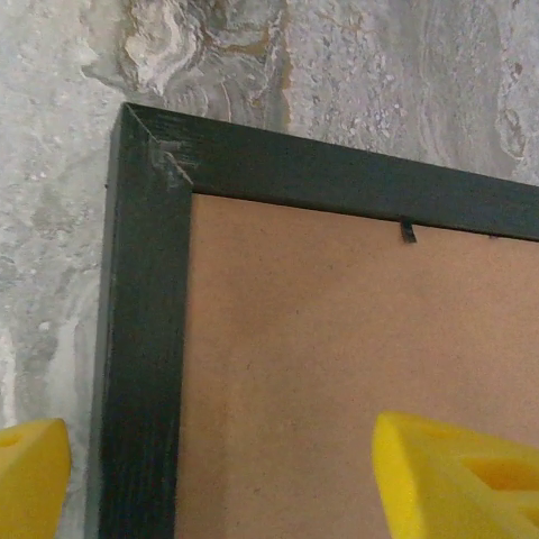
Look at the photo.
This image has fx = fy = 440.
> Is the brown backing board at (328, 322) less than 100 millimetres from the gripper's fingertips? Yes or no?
yes
